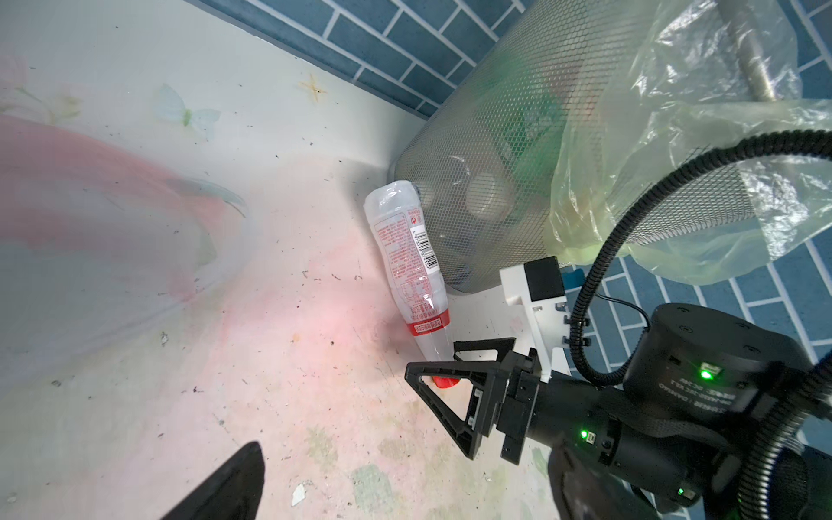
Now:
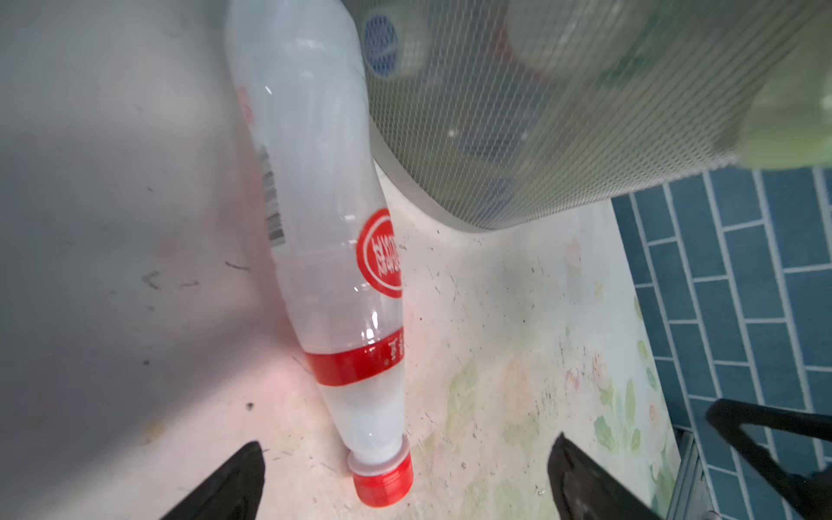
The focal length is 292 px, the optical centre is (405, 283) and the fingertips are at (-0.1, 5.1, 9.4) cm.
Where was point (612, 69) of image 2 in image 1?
[503, 221]
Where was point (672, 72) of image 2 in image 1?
[526, 225]
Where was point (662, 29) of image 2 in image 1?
[519, 209]
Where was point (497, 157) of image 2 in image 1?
[463, 251]
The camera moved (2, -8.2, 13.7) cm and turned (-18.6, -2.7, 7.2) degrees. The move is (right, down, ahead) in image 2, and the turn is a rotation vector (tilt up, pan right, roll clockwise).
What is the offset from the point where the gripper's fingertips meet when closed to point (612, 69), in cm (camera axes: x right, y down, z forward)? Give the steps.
Match in image 1: (503, 221)
Lens distortion: small
Without the rotation = (503, 221) rotated by (18.6, 2.7, -7.2) degrees = (518, 93)
Disparity in x = 518 - 612 = -94 px
Pixels from centre = 518 - 405 = 113 px
Depth = (focal length × move right - pixels from centre × move ahead) / disparity = (292 × 2 - 113 × 13.7) / (-94) = (584 - 1548.1) / (-94) = -964.1 / (-94) = 10.3 cm
Right of the camera ≈ 7.3 cm
Down from the camera ≈ -7.1 cm
From the fingertips = (right, down, depth) - fingertips = (7.3, -7.1, 10.3) - (-0.1, 5.1, 9.4) = (7.4, -12.2, 0.9) cm
Would the fingertips close on that exact spot? no
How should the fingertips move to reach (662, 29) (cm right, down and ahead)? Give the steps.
Match in image 1: (519, 209)
Lens distortion: small
Without the rotation = (519, 209) rotated by (18.6, 2.7, -7.2) degrees = (537, 73)
Disparity in x = 537 - 662 = -125 px
Pixels from centre = 537 - 405 = 132 px
Depth = (focal length × move right - pixels from centre × move ahead) / disparity = (292 × 2 - 132 × 13.7) / (-125) = (584 - 1808.4) / (-125) = -1224.4 / (-125) = 9.8 cm
Right of the camera ≈ 8.6 cm
Down from the camera ≈ -8.0 cm
From the fingertips = (right, down, depth) - fingertips = (8.6, -8.0, 9.8) - (-0.1, 5.1, 9.4) = (8.7, -13.1, 0.4) cm
Would the fingertips close on that exact spot? no
